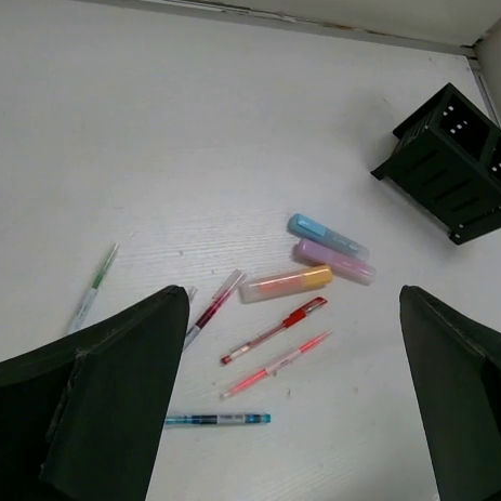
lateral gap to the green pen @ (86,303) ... Left by 21 cm
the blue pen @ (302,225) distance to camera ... 54 cm
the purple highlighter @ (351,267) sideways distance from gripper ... Right by 6 cm
